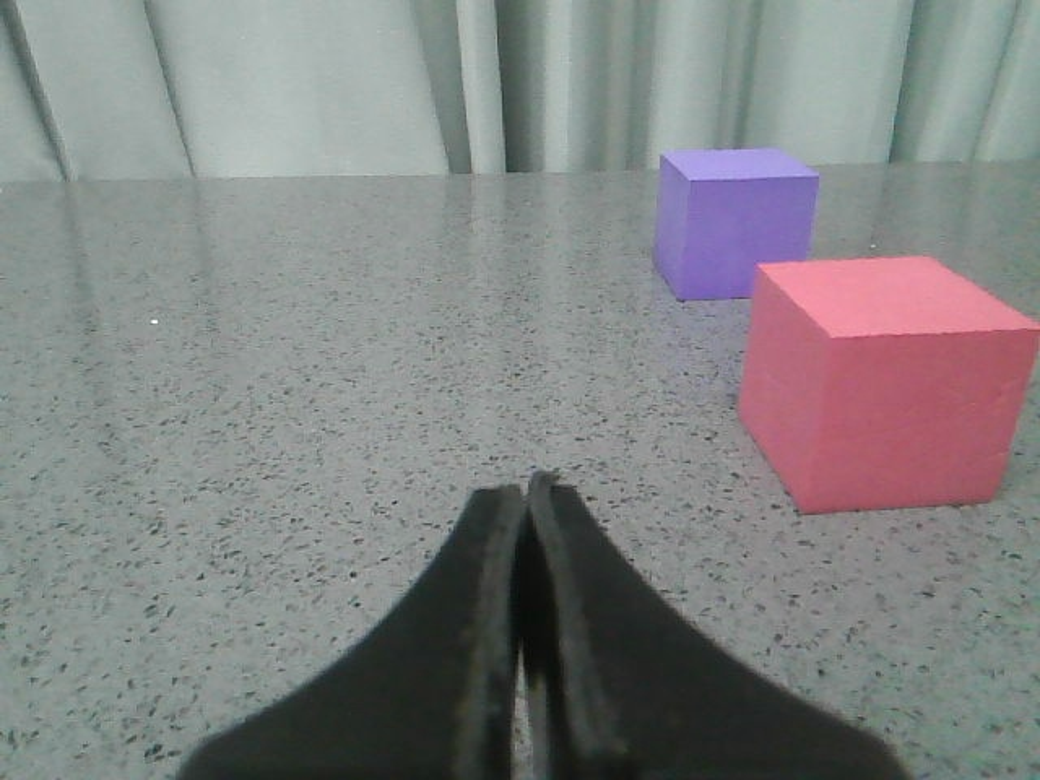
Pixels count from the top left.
(1) is the purple cube @ 735,218 over 5 cm wide
A: Yes
B: No
Solution: A
(2) Please compare the purple cube @ 735,218 and the pink-red cube @ 883,379 and say which is nearer to the camera.
A: the pink-red cube
B: the purple cube
Solution: A
